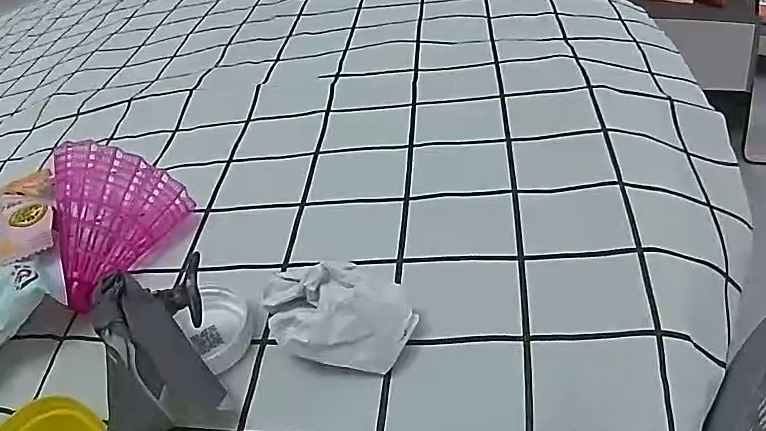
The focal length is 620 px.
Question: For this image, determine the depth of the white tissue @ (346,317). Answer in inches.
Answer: 7.8in

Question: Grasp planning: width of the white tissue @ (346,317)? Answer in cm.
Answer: 3.4cm

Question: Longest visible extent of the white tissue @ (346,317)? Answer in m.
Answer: 0.053m

